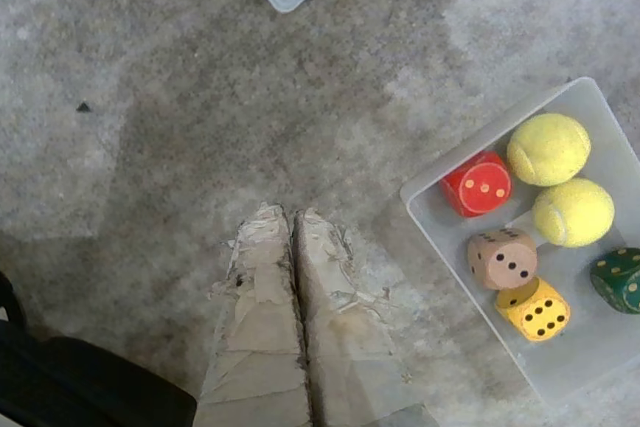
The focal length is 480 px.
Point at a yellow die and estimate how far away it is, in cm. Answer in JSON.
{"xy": [534, 309], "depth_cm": 45.4}
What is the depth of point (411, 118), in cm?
45.9
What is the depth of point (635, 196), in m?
0.46
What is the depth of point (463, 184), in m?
0.43
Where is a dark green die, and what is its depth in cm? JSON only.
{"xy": [632, 281], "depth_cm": 44.2}
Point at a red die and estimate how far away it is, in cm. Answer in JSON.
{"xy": [477, 185], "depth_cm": 42.5}
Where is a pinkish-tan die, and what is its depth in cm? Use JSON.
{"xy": [503, 259], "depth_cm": 44.2}
